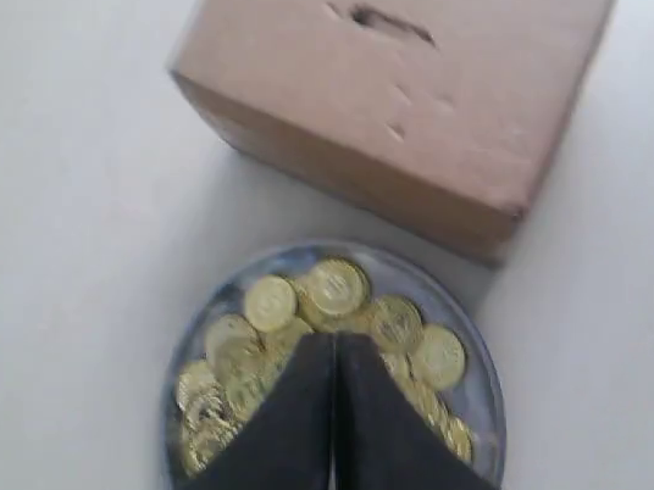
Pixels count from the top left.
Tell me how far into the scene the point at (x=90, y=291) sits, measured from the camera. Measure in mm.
425 millimetres.
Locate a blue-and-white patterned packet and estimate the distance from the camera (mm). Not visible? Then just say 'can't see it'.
can't see it
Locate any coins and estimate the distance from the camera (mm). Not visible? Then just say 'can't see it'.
(x=339, y=283), 375 millimetres
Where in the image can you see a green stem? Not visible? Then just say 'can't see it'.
can't see it
